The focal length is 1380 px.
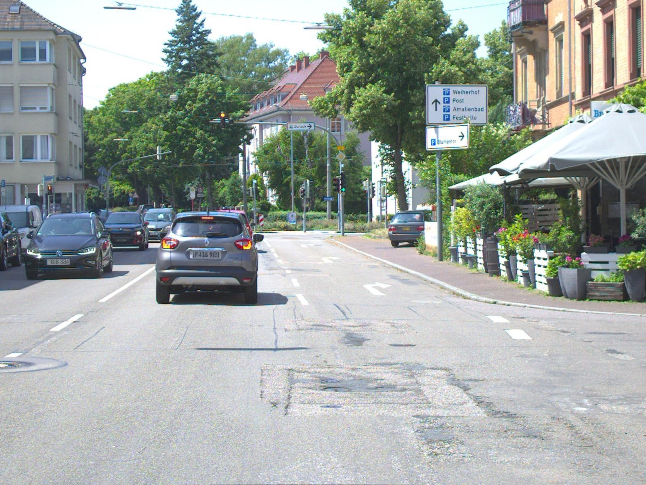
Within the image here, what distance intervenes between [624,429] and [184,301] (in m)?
14.0

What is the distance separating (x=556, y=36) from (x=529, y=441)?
3658 cm

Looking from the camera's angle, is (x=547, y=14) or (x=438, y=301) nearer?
(x=438, y=301)

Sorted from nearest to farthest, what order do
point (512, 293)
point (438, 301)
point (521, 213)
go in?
point (438, 301) → point (512, 293) → point (521, 213)

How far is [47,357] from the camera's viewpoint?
578 inches

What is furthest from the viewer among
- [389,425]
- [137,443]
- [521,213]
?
[521,213]

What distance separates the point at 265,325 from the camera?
19.2m

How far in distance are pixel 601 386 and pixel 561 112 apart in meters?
32.6

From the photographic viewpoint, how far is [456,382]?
13073 mm

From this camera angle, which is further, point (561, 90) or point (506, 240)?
point (561, 90)

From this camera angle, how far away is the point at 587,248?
86.7 ft

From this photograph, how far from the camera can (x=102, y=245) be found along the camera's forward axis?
33.2 meters

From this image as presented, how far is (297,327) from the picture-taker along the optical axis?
61.6 ft

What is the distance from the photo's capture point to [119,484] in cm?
782

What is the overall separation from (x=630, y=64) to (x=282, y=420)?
27.5 metres

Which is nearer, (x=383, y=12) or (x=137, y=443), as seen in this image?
(x=137, y=443)

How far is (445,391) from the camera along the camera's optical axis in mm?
12462

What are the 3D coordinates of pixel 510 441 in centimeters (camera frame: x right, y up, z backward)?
(128, -135, -948)

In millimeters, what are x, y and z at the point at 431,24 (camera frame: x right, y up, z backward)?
(5113, 10155, -65089)

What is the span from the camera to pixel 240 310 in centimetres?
2169

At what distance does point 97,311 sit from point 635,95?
16166 mm

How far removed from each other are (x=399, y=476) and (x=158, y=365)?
20.3 ft

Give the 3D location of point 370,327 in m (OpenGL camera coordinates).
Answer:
(0.65, -1.15, -18.78)
